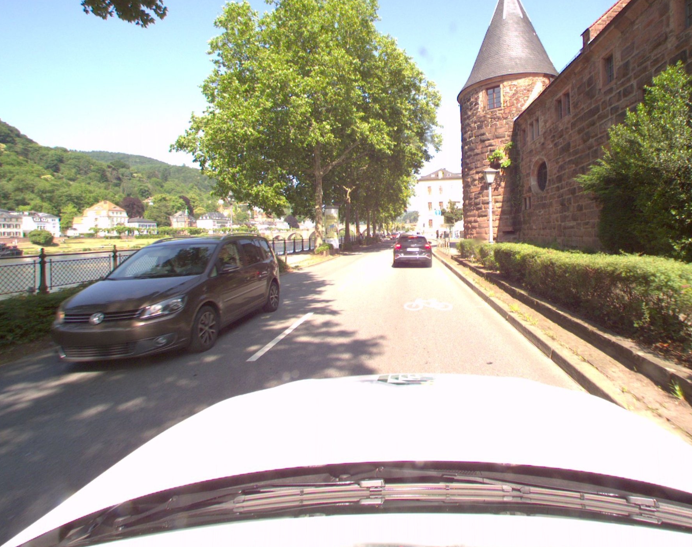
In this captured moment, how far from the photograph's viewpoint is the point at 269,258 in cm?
847

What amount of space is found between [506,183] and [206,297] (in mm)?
22978

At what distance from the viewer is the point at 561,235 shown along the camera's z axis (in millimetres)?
17543

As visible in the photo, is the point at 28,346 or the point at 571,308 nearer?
the point at 571,308

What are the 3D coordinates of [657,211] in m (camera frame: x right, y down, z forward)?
(7.50, -1.43, 8.01)

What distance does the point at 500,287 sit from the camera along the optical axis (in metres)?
8.89

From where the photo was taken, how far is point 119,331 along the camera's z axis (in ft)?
17.8

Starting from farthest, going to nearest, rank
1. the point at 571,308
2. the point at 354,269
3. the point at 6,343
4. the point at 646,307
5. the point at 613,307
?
the point at 354,269 > the point at 6,343 > the point at 571,308 > the point at 613,307 > the point at 646,307

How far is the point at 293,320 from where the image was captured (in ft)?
23.8

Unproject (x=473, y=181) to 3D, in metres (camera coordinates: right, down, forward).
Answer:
(9.19, -6.54, 25.76)

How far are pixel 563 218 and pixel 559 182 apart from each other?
183cm

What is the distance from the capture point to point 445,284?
11.2 meters

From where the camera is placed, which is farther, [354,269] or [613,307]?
[354,269]

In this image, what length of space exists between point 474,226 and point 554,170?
8.50 m

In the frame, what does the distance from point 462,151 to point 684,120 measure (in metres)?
20.6

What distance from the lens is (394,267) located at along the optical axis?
1691cm

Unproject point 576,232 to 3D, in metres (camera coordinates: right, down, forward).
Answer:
(10.60, -1.79, 15.98)

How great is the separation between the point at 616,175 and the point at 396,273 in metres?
8.20

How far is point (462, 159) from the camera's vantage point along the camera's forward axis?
2715cm

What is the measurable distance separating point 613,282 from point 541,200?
18309mm

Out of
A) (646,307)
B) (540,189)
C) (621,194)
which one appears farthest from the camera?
(540,189)

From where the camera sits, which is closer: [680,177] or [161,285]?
[161,285]

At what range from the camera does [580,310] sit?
526cm
